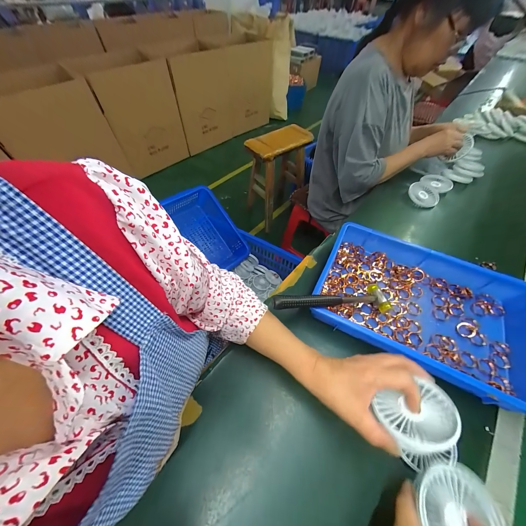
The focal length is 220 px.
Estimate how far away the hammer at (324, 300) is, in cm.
40.0
